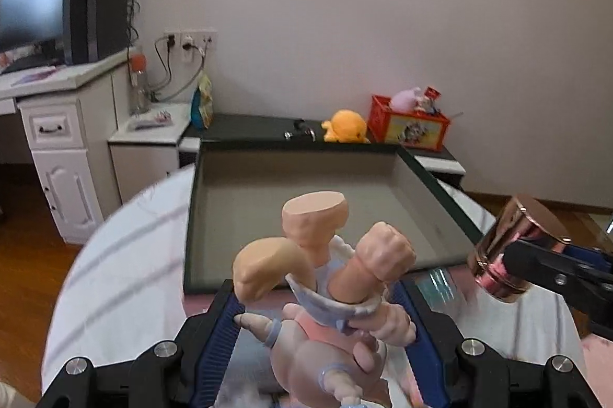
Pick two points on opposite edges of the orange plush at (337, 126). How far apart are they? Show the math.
Physical size ~ 19.0 cm
Opposite edges: (321, 126), (367, 126)
Size in the image = 367 - 321 = 46 px
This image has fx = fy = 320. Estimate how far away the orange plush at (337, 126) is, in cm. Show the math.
Depth = focal length * physical size / size in the image = 320 * 19.0 / 46 = 132.2 cm
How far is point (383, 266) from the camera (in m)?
0.091
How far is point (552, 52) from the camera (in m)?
1.325
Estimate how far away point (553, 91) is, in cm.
146.9
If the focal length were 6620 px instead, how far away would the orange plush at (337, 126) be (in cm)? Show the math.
Depth = focal length * physical size / size in the image = 6620 * 19.0 / 46 = 2734.3 cm
